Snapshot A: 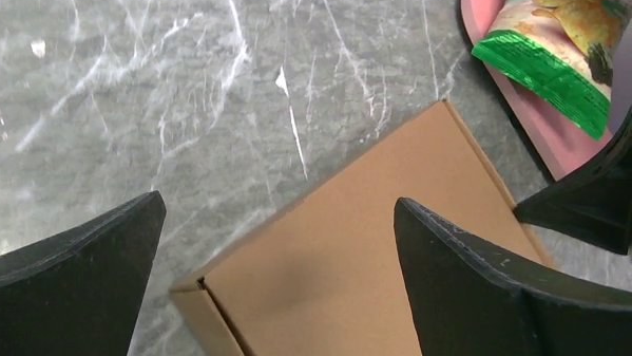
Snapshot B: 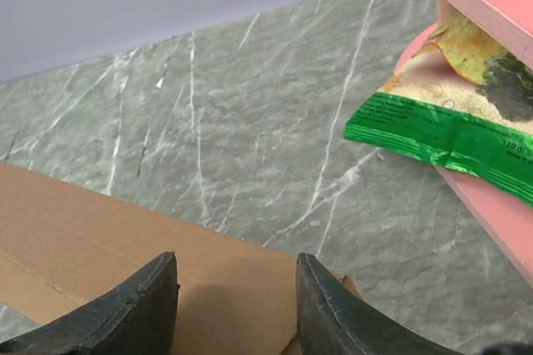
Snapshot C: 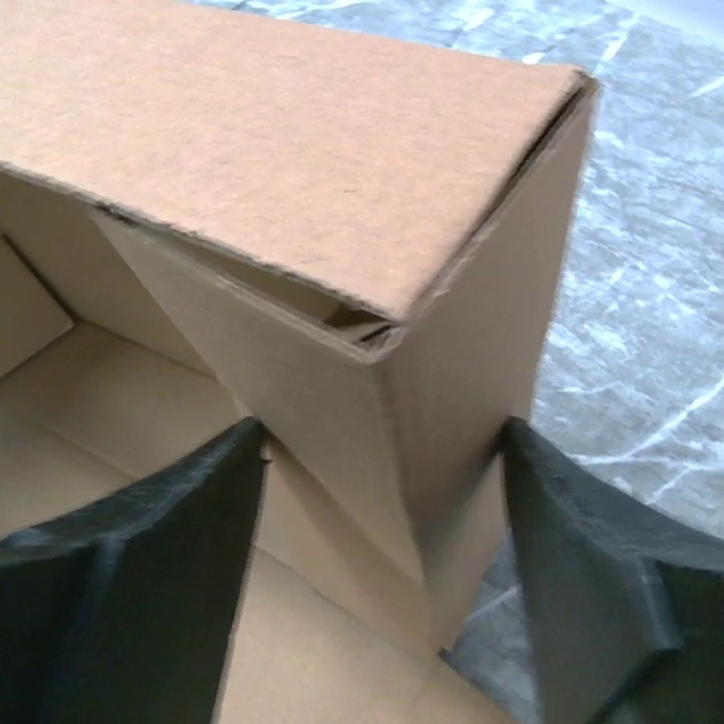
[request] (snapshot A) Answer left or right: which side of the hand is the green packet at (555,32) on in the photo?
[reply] Right
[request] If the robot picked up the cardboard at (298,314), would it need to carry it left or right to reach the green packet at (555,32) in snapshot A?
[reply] Right
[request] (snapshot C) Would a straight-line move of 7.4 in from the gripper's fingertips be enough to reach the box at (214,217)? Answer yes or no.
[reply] Yes
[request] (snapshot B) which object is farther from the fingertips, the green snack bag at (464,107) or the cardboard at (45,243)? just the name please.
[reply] The green snack bag
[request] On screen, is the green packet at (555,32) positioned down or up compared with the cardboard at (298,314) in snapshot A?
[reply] Up
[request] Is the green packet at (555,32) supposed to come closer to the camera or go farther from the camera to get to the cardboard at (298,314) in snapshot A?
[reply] Closer
